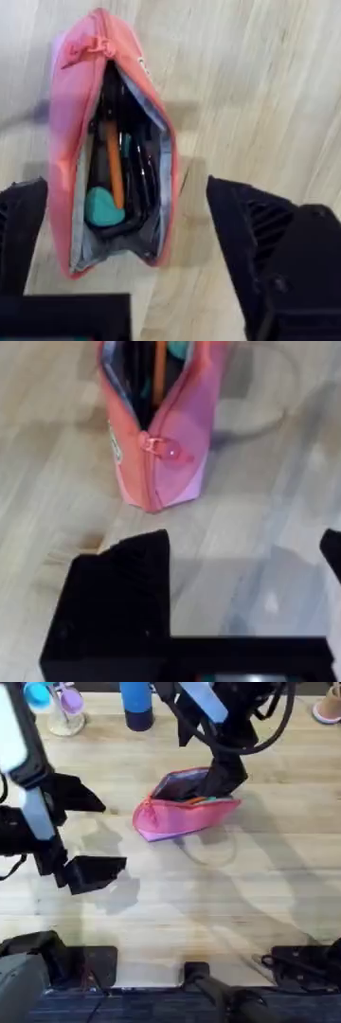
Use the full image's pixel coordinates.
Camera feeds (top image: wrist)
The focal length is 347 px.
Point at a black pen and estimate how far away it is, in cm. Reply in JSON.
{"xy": [141, 170], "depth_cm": 33.1}
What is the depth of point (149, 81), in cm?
26.1
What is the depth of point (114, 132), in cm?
31.1
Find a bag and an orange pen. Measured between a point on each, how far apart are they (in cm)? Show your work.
Bag: at (71, 142), depth ≈ 26.6 cm
Orange pen: at (114, 162), depth ≈ 31.7 cm
Offset across the image ≈ 3.4 cm
Depth offset = 31.7 - 26.6 = 5.1 cm
Distance = sqrt(offset across the image^2 + depth offset^2) = sqrt(3.4^2 + 5.1^2) = 6.1 cm
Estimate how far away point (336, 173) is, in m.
0.384
